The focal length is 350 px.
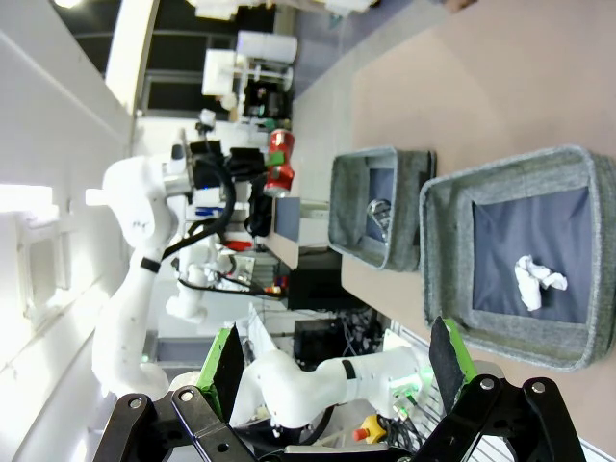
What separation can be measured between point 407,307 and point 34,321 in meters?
2.85

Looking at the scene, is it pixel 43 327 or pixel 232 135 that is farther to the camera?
pixel 232 135

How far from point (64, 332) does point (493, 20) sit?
3.75 meters

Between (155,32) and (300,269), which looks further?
(155,32)

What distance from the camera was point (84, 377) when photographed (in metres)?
3.06

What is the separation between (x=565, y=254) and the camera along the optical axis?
33.1cm

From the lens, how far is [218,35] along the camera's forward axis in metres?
4.91

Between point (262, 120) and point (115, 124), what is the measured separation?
2315 mm

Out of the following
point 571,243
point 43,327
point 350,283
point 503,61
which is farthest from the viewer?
point 43,327

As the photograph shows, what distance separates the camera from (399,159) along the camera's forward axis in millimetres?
561

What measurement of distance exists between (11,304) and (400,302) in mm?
2563

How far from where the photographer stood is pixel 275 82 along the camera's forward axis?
499.6 centimetres

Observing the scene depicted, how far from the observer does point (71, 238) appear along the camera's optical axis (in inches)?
124.50

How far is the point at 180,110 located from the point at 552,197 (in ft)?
19.17

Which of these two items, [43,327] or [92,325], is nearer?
[43,327]

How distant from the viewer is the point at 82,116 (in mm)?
3314

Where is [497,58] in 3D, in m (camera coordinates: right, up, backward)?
(0.278, 0.271, -0.425)

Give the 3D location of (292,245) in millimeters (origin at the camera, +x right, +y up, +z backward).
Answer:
(-111, -38, -2018)

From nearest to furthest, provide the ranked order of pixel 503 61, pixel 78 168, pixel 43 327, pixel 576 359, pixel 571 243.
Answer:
pixel 576 359
pixel 571 243
pixel 503 61
pixel 43 327
pixel 78 168

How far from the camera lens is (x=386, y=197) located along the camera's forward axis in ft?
2.47

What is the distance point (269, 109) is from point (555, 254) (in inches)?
203.91

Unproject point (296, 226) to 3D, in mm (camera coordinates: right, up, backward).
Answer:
(-81, 70, -1962)

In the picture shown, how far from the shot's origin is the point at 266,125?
5.20m
